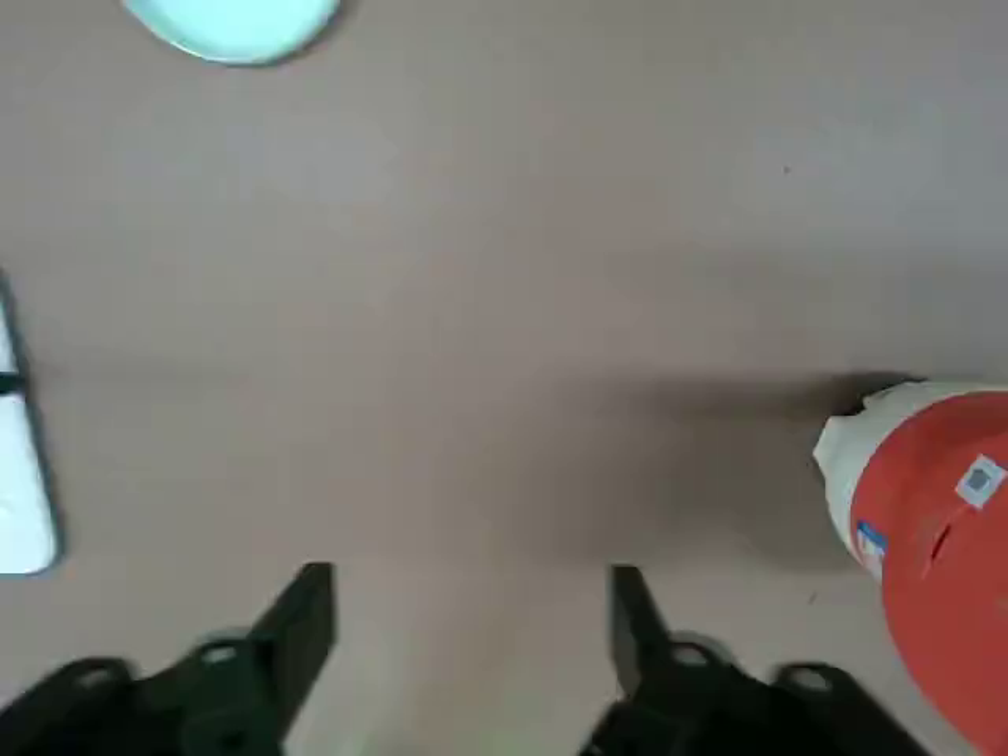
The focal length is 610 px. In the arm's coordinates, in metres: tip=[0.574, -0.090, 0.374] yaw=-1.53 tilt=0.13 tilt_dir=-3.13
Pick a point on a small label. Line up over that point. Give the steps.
Small label: pixel (980, 478)
Where the gripper would land: (505, 332)
Offset right in the picture ≈ 0.286 m
Offset up in the picture ≈ -0.059 m
Picture right, in the arm's axes = (cos(yaw), sin(yaw)) = (cos(-1.53), sin(-1.53)) = (0.041, -0.999)
Picture up, in the arm's axes = (-sin(yaw), cos(yaw)) = (0.999, 0.041)
Move = offset right × picture right + offset up × picture up = 0.286 × (0.041, -0.999) + (-0.059) × (0.999, 0.041) = (-0.047, -0.288) m
Goal = tip + move = (0.574, -0.090) + (-0.047, -0.288) = (0.527, -0.378) m
Length of the move = √((-0.047)² + (-0.288)²) = 0.292 m
Lined up already (within 0.02 m)? 0.292 ≥ 0.02, so no
